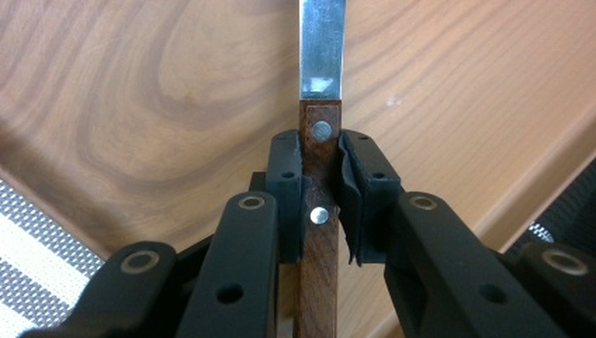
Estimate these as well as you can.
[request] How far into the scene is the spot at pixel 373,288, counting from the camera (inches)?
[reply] about 5.4 inches
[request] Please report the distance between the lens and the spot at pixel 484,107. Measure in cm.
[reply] about 14.0 centimetres
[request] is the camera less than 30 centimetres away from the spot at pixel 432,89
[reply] yes
